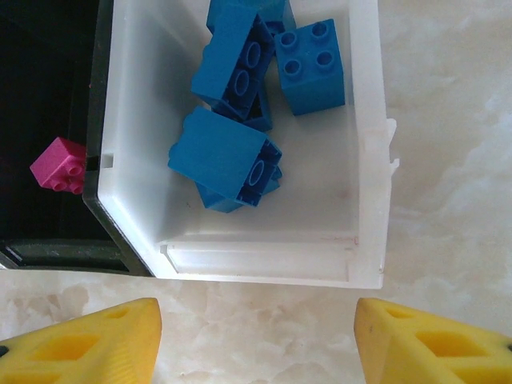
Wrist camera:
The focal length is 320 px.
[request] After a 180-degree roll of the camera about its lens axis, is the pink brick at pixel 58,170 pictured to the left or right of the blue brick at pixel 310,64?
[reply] Right
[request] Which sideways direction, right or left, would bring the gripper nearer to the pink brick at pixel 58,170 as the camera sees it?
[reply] Left
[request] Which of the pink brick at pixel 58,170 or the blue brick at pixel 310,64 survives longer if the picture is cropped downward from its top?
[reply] The pink brick
